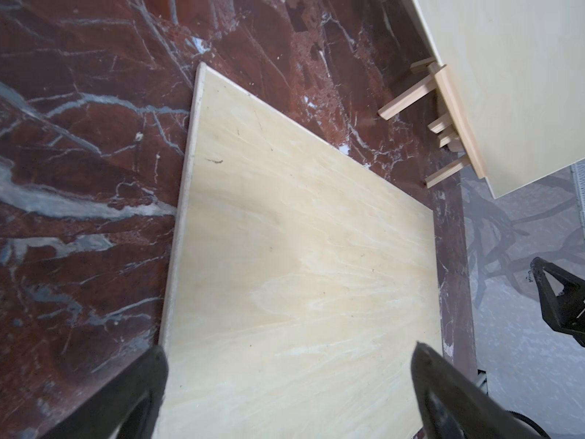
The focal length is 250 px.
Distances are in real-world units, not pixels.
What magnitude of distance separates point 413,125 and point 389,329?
34.7 cm

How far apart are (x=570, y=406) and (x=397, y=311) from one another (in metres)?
0.581

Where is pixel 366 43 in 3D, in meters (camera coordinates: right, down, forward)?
(0.106, -0.237, 0.354)

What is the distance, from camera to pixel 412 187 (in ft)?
1.392

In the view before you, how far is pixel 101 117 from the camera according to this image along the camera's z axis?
123 mm

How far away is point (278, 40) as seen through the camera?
0.224 meters

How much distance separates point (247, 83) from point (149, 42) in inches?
2.78

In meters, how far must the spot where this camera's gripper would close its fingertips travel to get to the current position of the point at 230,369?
0.076

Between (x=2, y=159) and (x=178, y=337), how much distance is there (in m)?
0.107

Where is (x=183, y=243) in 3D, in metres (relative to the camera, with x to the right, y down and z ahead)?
(-0.063, 0.013, 0.140)

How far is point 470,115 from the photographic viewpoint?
35.0 cm

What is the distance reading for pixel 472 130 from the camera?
366 millimetres

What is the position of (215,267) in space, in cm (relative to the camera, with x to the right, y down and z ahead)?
(-4.8, 2.8, 15.2)

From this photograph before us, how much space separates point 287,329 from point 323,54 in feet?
0.877

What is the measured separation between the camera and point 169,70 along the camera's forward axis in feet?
0.493

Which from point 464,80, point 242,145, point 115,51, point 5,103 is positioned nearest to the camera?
point 5,103

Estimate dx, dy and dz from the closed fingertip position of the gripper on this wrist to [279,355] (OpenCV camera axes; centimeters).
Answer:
(-0.8, 4.2, 8.3)

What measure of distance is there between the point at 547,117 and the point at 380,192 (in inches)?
10.92

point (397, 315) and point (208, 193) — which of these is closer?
point (208, 193)

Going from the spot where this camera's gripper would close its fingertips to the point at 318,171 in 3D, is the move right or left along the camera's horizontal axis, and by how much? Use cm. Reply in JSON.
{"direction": "right", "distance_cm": 2.6}

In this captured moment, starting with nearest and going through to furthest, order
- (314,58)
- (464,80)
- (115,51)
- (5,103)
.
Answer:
(5,103) → (115,51) → (314,58) → (464,80)

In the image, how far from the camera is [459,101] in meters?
0.322

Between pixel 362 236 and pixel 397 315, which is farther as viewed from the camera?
pixel 397 315

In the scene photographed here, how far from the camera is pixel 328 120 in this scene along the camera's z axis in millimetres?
268

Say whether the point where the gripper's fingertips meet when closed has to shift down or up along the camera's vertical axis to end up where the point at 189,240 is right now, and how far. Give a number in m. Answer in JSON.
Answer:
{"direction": "up", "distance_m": 0.038}

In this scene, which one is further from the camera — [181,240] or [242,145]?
[242,145]

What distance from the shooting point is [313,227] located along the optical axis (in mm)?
219
